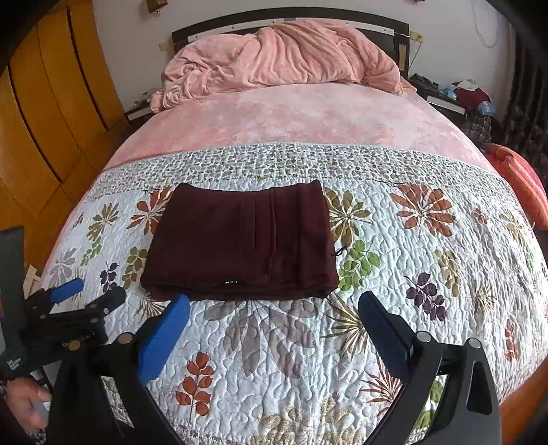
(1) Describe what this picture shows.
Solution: A folded dark maroon garment lies on a bed with a leaf-patterned cover, with black robot arms in the foreground and a pink blanket bunched up near the headboard.
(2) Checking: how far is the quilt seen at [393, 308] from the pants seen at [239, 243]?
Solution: About 25.0 cm.
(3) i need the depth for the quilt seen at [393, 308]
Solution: About 26.5 cm.
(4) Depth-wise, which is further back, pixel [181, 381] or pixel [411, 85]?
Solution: Pixel [411, 85].
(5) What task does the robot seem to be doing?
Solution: Folding clothing on a bed
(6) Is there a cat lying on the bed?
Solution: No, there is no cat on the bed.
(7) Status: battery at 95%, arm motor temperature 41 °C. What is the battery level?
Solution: 95%
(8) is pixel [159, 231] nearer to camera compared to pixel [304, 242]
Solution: Nope.
